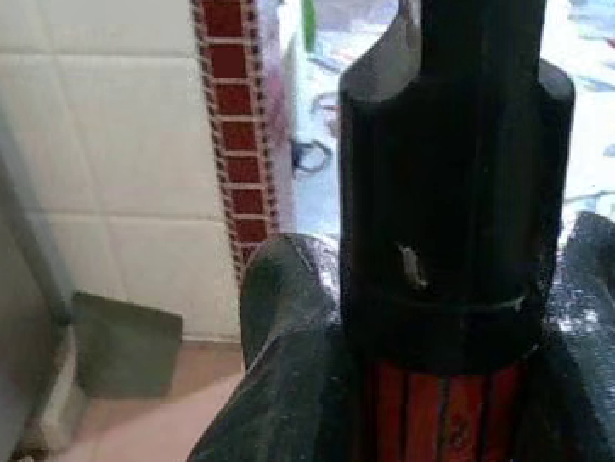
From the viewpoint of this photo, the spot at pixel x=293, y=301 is 9 centimetres away.
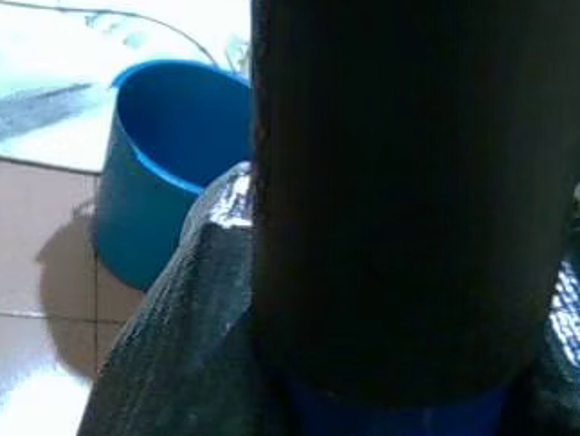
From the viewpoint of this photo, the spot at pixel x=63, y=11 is 142 centimetres away.
